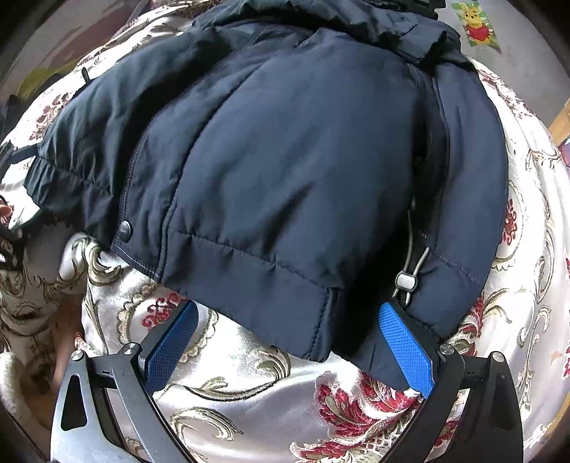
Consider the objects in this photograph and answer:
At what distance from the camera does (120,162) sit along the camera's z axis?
0.115 metres

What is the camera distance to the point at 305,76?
0.089 meters

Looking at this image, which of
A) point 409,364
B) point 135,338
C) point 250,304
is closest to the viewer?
point 409,364

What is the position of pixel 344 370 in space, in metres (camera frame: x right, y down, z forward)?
(0.039, 0.088, 0.124)

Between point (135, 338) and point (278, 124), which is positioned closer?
point (278, 124)

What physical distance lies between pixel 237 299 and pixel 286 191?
0.054m

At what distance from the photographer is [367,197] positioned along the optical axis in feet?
0.274

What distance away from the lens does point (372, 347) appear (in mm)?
100

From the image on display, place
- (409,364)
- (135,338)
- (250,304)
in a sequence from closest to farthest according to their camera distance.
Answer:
(409,364), (250,304), (135,338)

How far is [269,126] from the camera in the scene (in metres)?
0.090

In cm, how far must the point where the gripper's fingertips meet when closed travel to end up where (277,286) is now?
3.8

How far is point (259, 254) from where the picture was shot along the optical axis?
3.79 inches

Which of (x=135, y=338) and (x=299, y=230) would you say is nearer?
(x=299, y=230)

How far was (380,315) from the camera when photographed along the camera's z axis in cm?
10.3

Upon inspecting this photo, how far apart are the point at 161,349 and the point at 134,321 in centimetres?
10.3

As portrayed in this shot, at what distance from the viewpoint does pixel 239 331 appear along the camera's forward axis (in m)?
0.146

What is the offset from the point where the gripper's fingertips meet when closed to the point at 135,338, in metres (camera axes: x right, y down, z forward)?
(-0.123, 0.043, 0.002)

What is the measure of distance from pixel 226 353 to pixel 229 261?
8.6 cm

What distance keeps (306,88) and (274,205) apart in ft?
0.198

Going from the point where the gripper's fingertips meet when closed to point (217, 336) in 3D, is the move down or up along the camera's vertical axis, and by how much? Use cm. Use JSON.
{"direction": "down", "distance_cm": 3.6}

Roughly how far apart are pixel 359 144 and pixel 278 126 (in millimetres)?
36

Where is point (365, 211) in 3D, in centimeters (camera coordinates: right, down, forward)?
(3.2, -1.1, 8.5)

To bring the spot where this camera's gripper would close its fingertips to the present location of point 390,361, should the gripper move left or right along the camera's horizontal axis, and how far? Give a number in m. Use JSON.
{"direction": "right", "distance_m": 0.054}

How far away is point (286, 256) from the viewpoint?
0.304 ft

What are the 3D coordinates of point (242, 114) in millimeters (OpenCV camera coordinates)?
(-22, -61, 93)

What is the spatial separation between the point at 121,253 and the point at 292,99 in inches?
4.99
